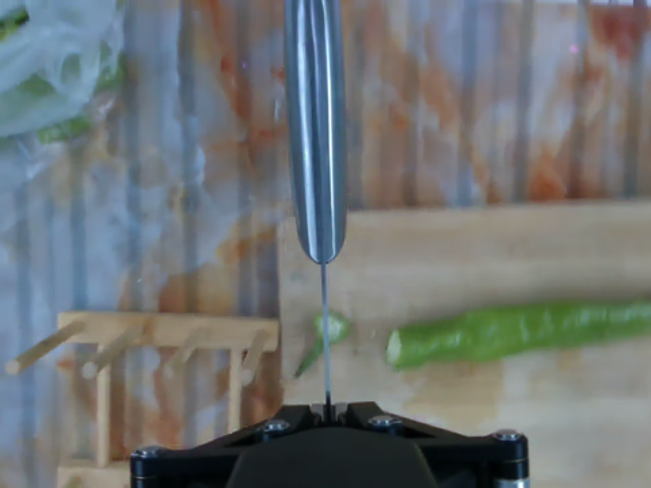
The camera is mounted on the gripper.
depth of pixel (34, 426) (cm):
46.5
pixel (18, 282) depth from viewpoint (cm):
45.4
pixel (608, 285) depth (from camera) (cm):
43.8
